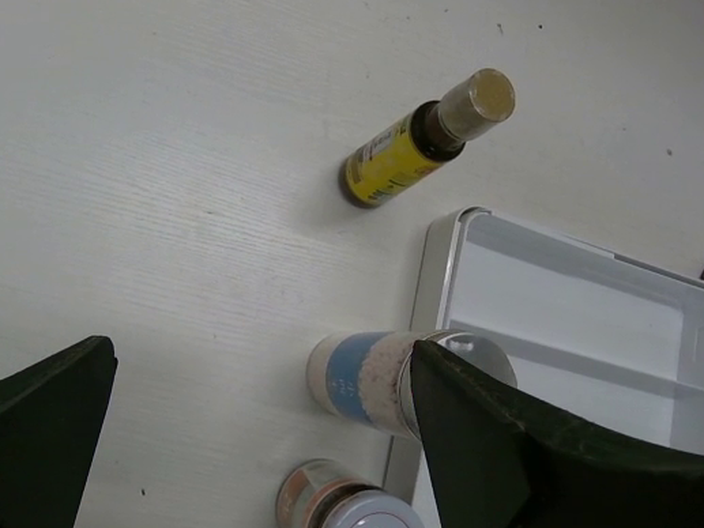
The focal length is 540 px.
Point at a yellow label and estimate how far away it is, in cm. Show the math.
Pixel: (390, 163)
Opposite edges: (373, 140), (406, 188)
Apparent span = √((406 - 373)² + (188 - 140)²) = 58 px
Real span ≈ 3.8 cm
Distance from the camera = focal length · real span / apparent span = 540 · 3.8 / 58 = 35.4 cm
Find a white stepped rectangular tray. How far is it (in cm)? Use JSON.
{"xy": [610, 336], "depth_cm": 45.0}
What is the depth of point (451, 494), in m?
0.113
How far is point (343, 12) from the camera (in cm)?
41.6
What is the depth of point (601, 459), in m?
0.066
